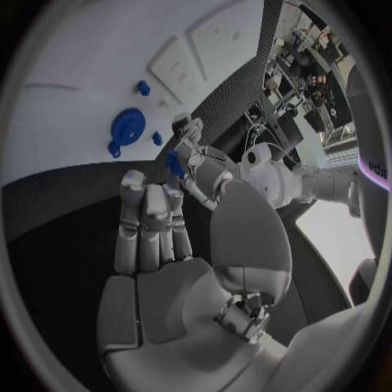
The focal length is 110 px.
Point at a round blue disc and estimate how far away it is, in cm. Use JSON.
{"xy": [128, 126], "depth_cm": 13.8}
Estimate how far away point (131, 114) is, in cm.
13.2
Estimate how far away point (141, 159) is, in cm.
27.0
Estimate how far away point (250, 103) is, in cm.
42.8
